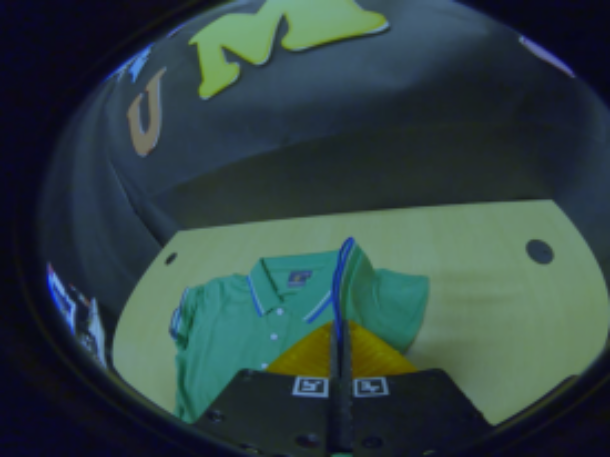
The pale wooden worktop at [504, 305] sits 130 mm from the camera.
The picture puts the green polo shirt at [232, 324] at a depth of 249 mm.
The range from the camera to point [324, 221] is 393 mm.
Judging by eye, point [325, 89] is 209 mm from the camera.
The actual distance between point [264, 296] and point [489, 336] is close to 301 mm.
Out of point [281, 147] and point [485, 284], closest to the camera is point [485, 284].
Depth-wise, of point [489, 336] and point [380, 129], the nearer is point [489, 336].
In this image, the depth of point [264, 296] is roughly 278 mm.
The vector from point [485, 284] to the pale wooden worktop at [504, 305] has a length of 46 mm.
